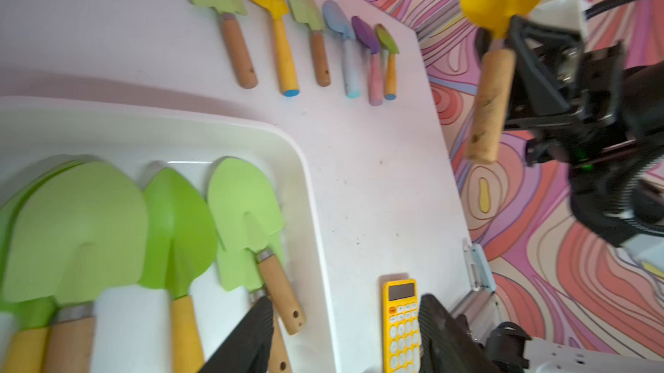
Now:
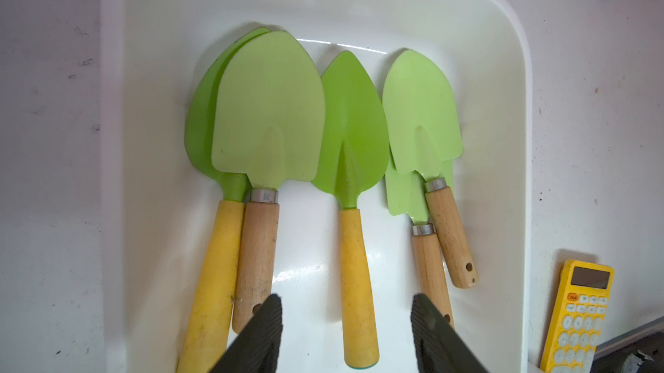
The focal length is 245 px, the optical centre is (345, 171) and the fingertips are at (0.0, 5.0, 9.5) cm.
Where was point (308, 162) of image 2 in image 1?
[131, 267]
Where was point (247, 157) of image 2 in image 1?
[53, 280]
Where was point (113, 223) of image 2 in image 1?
out of view
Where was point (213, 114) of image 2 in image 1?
[8, 249]
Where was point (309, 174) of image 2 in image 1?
[132, 277]
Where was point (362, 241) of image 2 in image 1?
[194, 324]
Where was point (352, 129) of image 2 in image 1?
[179, 228]
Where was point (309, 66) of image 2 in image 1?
[128, 185]
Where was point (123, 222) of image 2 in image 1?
out of view
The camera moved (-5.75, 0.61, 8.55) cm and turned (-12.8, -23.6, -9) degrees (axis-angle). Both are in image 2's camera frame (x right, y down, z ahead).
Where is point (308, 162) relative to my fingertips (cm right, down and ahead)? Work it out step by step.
Match in image 1: (131, 267)
Lens distortion: small
With the camera's turn undone = (131, 267) rotated by (12.8, 23.6, 9) degrees = (267, 175)
Disparity in x = 267 - 308 = -41 px
Pixels from centre = 267 - 345 = -78 px
Depth = (focal length * move right - pixels from centre * move ahead) / disparity = (245 * (-5.75) - (-78) * 8.55) / (-41) = (-1408.75 - (-666.9)) / (-41) = -741.85 / (-41) = 18.1 cm
Right of the camera = (x - centre x) * depth / focal length = (308 - 345) * 18.1 / 245 = -2.7 cm
Down from the camera = (y - centre y) * depth / focal length = (162 - 171) * 18.1 / 245 = -0.7 cm
From the fingertips = (right, down, depth) - fingertips = (-2.7, -0.7, 18.1) - (0.0, 5.0, 9.5) = (-2.7, -5.7, 8.6) cm
Between the fingers? no
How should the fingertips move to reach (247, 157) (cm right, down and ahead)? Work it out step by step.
Match in image 1: (53, 280)
Lens distortion: small
With the camera's turn undone = (53, 280) rotated by (12.8, 23.6, 9) degrees = (225, 173)
Disparity in x = 225 - 247 = -22 px
Pixels from centre = 225 - 345 = -120 px
Depth = (focal length * move right - pixels from centre * move ahead) / disparity = (245 * (-5.75) - (-120) * 8.55) / (-22) = (-1408.75 - (-1026)) / (-22) = -382.75 / (-22) = 17.4 cm
Right of the camera = (x - centre x) * depth / focal length = (247 - 345) * 17.4 / 245 = -7.0 cm
Down from the camera = (y - centre y) * depth / focal length = (157 - 171) * 17.4 / 245 = -1.0 cm
From the fingertips = (right, down, depth) - fingertips = (-7.0, -1.0, 17.4) - (0.0, 5.0, 9.5) = (-7.0, -6.0, 7.9) cm
Between the fingers? no
